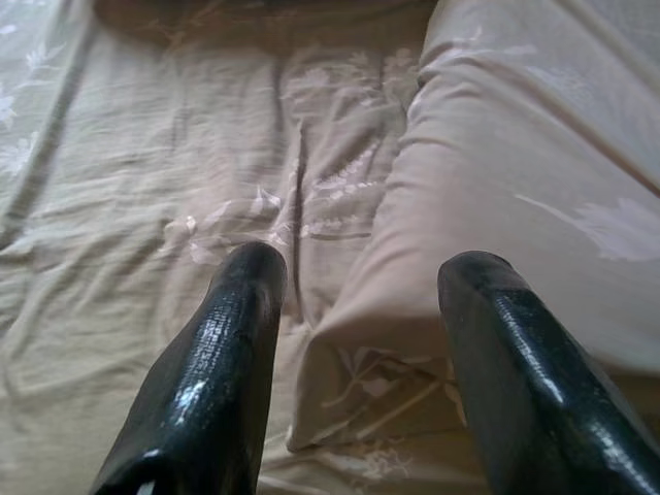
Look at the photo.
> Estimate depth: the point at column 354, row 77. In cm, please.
54.0 centimeters
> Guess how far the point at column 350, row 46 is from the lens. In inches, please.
22.4 inches
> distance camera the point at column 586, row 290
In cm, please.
26.8 centimeters
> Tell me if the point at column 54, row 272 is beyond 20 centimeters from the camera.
yes
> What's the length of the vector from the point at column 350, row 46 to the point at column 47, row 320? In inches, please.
19.1 inches
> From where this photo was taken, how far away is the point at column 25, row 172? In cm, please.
47.2 centimeters
